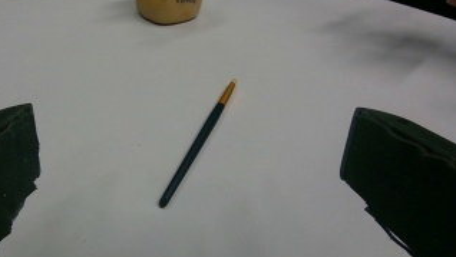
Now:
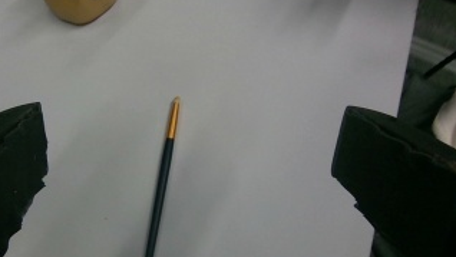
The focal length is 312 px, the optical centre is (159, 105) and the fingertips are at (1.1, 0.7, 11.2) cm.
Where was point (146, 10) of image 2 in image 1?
[220, 29]
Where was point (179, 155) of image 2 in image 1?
[227, 121]
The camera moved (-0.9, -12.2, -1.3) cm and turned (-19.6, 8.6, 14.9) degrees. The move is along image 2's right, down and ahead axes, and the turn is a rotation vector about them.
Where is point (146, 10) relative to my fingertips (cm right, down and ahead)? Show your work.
In image 1: (220, 29)
Lens distortion: small
Without the rotation = (220, 29) rotated by (19.6, -8.6, -14.9) degrees = (139, -106)
Shift in y = -106 - 10 = -116 px
Pixels from centre = -106 - 105 = -211 px
Depth = (focal length × move down - pixels from centre × move ahead) / shift = (312 × (-12.2) - (-211) × (-1.3)) / (-116) = (-3806.4 - 274.3) / (-116) = -4080.7 / (-116) = 35.2 cm
Right of the camera = (x - centre x) × depth / focal length = (146 - 159) × 35.2 / 312 = -1.5 cm
Down from the camera = (y - centre y) × depth / focal length = (10 - 105) × 35.2 / 312 = -10.7 cm
From the fingertips = (right, down, depth) - fingertips = (-1.5, -10.7, 35.2) - (1.1, 0.7, 11.2) = (-2.6, -11.4, 24.0) cm
Would the fingertips close on that exact spot? no
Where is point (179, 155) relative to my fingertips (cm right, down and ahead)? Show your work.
In image 1: (227, 121)
Lens distortion: small
Without the rotation = (227, 121) rotated by (19.6, -8.6, -14.9) degrees = (169, 1)
Shift in y = 1 - 155 = -154 px
Pixels from centre = 1 - 105 = -104 px
Depth = (focal length × move down - pixels from centre × move ahead) / shift = (312 × (-12.2) - (-104) × (-1.3)) / (-154) = (-3806.4 - 135.2) / (-154) = -3941.6 / (-154) = 25.6 cm
Right of the camera = (x - centre x) × depth / focal length = (179 - 159) × 25.6 / 312 = 1.6 cm
Down from the camera = (y - centre y) × depth / focal length = (155 - 105) × 25.6 / 312 = 4.1 cm
From the fingertips = (right, down, depth) - fingertips = (1.6, 4.1, 25.6) - (1.1, 0.7, 11.2) = (0.5, 3.4, 14.4) cm
Would the fingertips close on that exact spot? no
